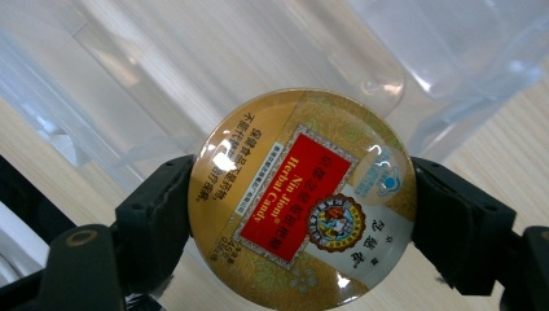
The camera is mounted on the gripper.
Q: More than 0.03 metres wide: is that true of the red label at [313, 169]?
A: No
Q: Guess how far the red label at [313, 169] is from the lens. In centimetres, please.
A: 7.2 centimetres
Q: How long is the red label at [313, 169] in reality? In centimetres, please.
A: 3.1 centimetres
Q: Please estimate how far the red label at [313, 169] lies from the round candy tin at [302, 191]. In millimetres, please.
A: 6 millimetres
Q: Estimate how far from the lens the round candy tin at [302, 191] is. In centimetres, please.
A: 7.2 centimetres
